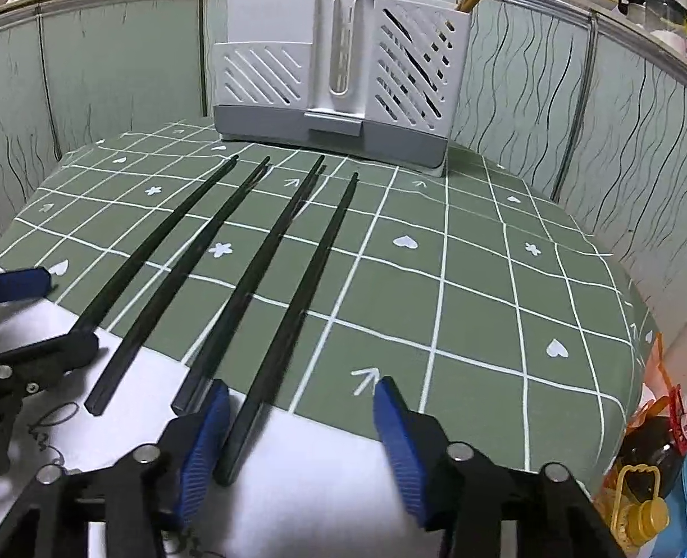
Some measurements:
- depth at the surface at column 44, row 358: 9 centimeters
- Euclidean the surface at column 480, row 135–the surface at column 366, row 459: 62 centimeters
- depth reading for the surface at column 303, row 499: 9 centimeters
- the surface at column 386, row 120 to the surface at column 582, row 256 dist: 21 centimeters
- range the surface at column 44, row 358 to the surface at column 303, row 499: 11 centimeters
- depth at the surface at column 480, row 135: 57 centimeters
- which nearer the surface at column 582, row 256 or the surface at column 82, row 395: the surface at column 82, row 395
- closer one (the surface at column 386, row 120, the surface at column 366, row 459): the surface at column 366, row 459
